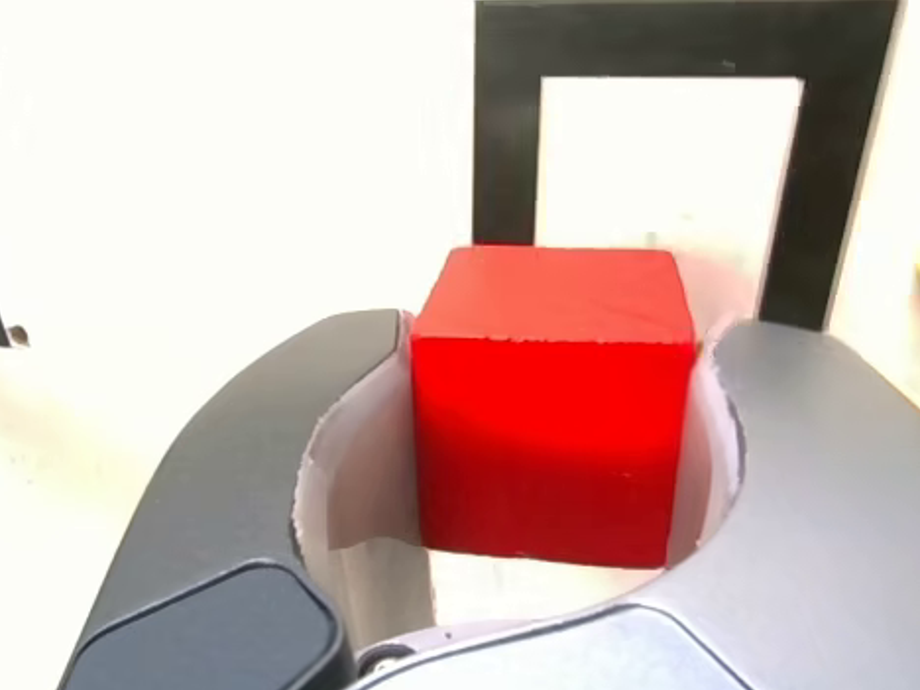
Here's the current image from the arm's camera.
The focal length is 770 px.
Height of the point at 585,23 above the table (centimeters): 0
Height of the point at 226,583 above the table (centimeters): 16
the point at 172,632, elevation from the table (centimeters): 17
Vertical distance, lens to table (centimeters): 21
